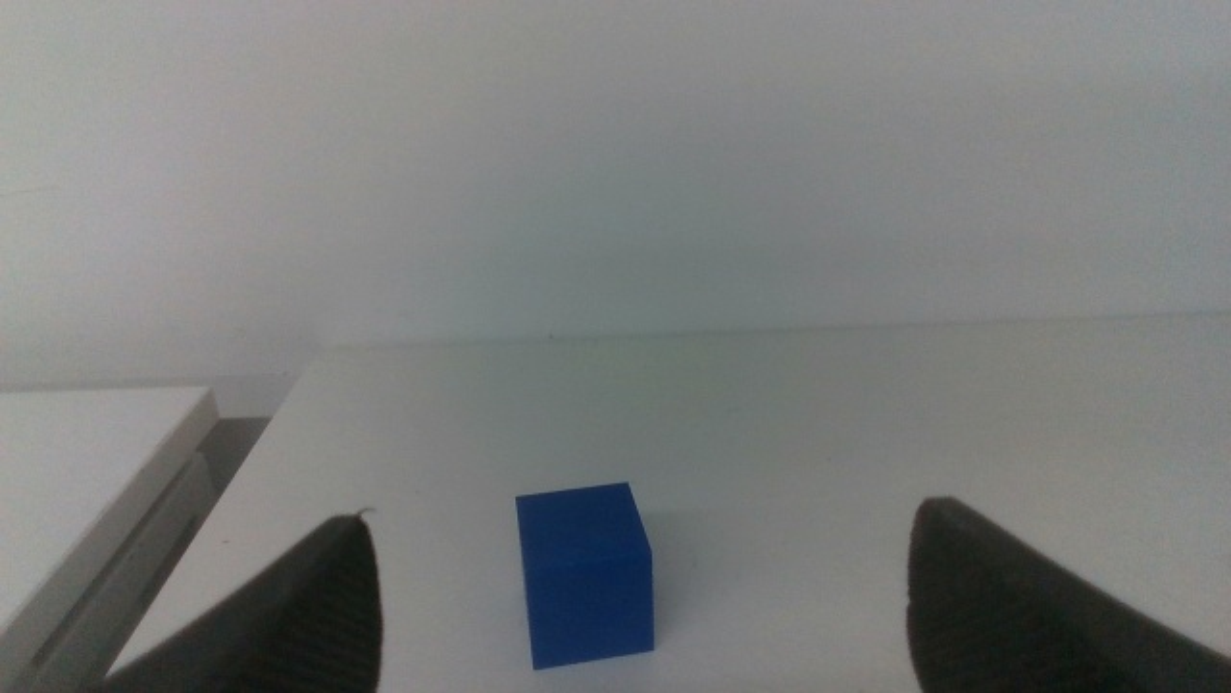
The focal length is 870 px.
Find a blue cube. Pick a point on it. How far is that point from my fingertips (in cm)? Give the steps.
Where the fingertips would meet: pixel (643, 574), depth ≈ 11.9 cm
Blue cube: pixel (583, 574), depth ≈ 32.8 cm
Ahead = object depth - fingertip depth = 32.8 - 11.9 = 20.9 cm
Right of the fingertips ≈ -1.5 cm
Down from the fingertips ≈ 5.4 cm
Straight-line distance = sqrt(ahead^2 + right^2 + down^2) = sqrt(20.9^2 + (-1.5)^2 + 5.4^2) = 21.6 cm
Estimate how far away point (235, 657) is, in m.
0.082
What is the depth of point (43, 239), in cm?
59.2
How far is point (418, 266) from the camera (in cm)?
60.9
